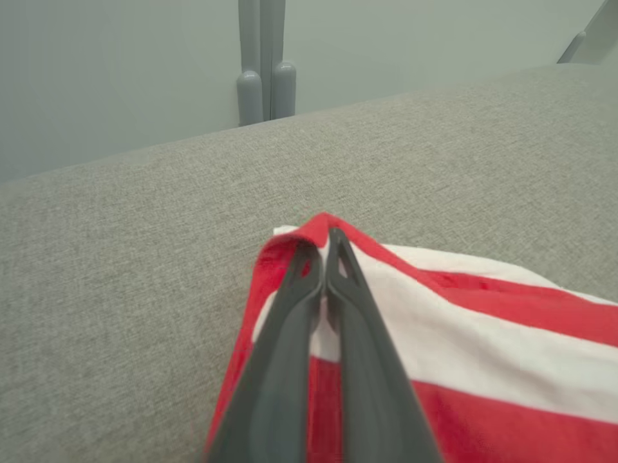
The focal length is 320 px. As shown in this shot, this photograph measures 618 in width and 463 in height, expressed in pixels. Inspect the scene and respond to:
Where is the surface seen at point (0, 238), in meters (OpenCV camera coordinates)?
(-0.137, 0.003, 0.137)

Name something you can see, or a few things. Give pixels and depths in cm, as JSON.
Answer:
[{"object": "slanted metal strut", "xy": [584, 35], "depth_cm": 83.8}]

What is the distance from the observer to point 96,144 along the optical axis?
1.427 feet

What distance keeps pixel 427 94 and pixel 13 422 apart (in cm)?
31.8

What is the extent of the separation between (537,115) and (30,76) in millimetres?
516

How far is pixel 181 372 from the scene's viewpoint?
0.107m

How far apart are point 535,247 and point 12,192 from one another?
0.894ft

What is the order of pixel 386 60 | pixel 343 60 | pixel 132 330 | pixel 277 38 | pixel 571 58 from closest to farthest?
pixel 132 330, pixel 277 38, pixel 343 60, pixel 386 60, pixel 571 58

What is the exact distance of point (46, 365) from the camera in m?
0.104

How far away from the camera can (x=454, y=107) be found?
25.2 centimetres

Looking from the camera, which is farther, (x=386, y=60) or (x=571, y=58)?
(x=571, y=58)

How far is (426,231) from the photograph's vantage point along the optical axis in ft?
0.512

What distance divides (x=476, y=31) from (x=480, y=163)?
2.105 feet

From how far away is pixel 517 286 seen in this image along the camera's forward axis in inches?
5.07

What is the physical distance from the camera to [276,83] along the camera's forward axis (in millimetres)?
509

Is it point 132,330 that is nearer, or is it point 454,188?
point 132,330

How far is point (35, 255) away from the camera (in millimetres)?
131

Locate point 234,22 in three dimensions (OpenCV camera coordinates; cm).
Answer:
(-9.9, -27.6, 40.5)
